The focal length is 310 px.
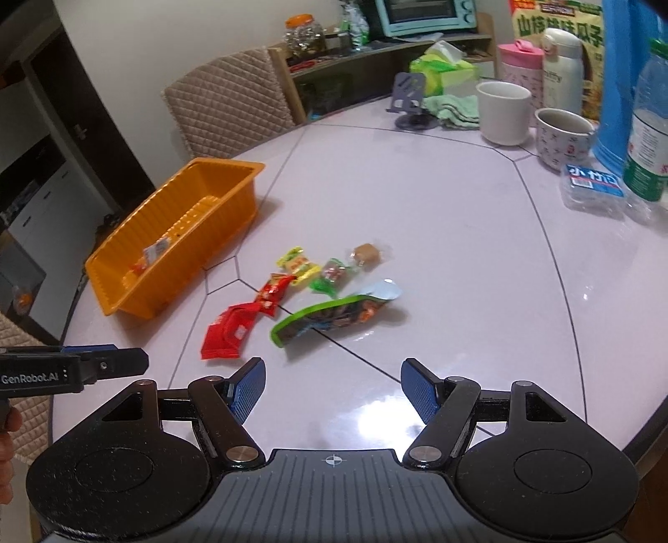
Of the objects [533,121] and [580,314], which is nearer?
[580,314]

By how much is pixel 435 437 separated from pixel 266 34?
146.1cm

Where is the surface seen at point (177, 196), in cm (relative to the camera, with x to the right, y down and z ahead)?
(-27.5, -16.0, 47.8)

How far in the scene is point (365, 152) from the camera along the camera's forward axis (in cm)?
46.3

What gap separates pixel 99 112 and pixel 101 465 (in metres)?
3.277

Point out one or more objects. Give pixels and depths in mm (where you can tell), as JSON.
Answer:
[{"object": "clear-wrapped brown candy", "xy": [368, 254]}, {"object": "orange tray", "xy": [246, 196], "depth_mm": 393}, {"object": "small red candy", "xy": [274, 295], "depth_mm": 301}, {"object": "green candy", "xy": [332, 276], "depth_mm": 298}, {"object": "tissue pack", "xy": [593, 188], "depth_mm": 252}, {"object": "yellow candy", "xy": [299, 265], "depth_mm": 322}]

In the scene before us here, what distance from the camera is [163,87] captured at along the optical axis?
0.996 metres

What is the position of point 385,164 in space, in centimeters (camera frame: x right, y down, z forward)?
(7.4, -18.0, 42.6)

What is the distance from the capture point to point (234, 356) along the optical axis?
0.897 feet

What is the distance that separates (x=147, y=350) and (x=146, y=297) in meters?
0.065

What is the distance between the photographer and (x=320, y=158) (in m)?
0.490

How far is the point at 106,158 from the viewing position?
2239 millimetres

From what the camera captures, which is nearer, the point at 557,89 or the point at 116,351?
the point at 116,351

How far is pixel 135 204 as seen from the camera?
8.587 feet

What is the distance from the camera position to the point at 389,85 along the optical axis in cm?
127.1

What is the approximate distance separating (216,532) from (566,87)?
1.823 feet

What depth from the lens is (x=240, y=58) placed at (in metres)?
0.883
